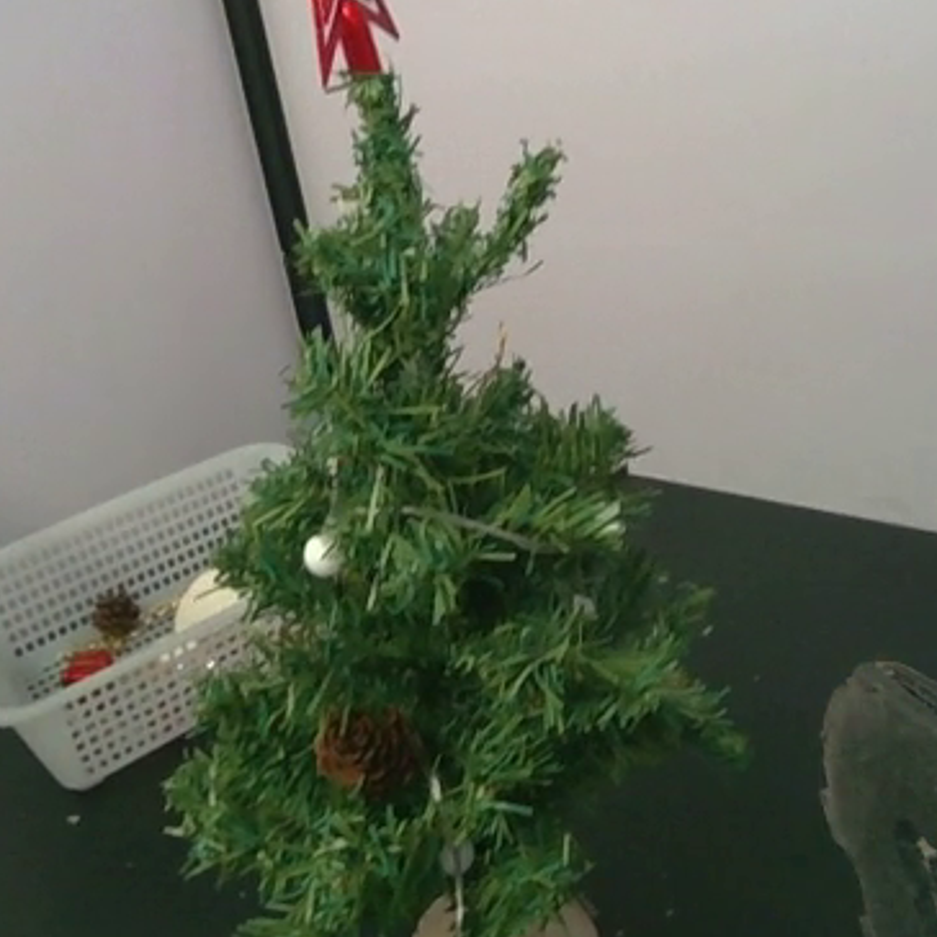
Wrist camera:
<question>If the photo were a map with north at the top, would the brown pine cone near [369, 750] be north of the white ball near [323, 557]?</question>
<answer>no</answer>
<question>If the white ball swapped spots with whatever lies at the centre of the frame, would the centre item head left or right?</question>
<answer>left</answer>
